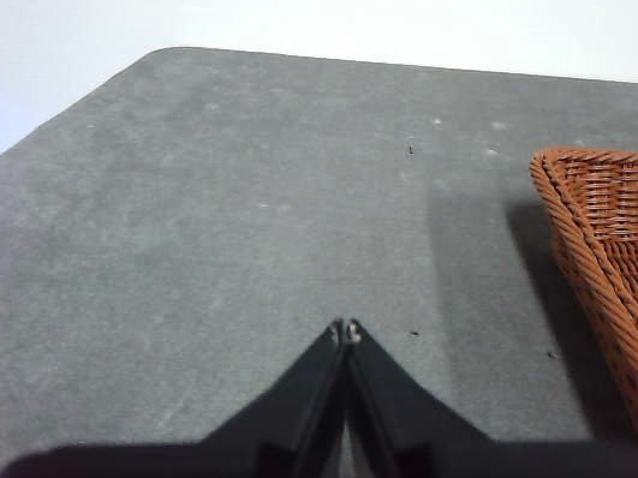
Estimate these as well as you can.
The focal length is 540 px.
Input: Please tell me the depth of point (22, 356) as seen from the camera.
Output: 28.1 centimetres
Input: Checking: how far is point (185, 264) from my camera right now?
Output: 34.7 centimetres
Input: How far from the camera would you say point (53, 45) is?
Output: 74.9 centimetres
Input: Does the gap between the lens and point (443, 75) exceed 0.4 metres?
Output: yes
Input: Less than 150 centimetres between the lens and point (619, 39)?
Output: yes
